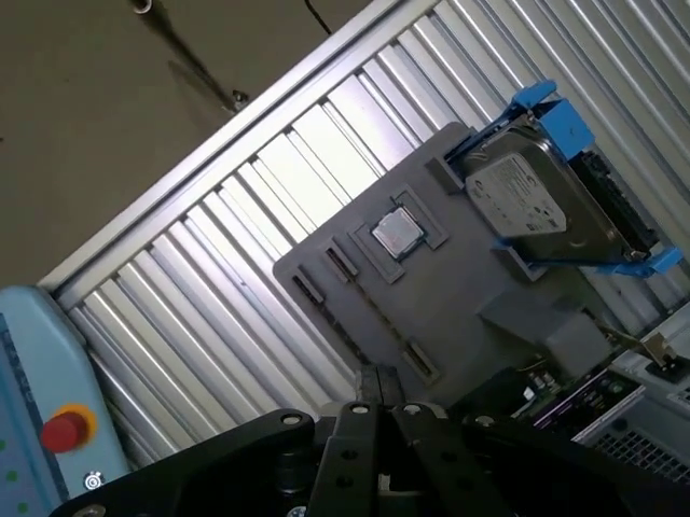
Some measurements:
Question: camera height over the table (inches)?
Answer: 14.7 inches.

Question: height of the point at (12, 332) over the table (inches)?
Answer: 1.3 inches.

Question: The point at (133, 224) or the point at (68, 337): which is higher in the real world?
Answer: The point at (68, 337).

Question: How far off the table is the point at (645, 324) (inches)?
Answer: 0.0 inches.

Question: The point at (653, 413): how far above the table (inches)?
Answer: 3.2 inches.

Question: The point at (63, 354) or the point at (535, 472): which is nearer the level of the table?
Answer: The point at (63, 354).

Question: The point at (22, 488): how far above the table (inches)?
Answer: 1.2 inches.

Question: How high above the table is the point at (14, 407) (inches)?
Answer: 1.2 inches.

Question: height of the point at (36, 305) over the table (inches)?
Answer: 1.2 inches.

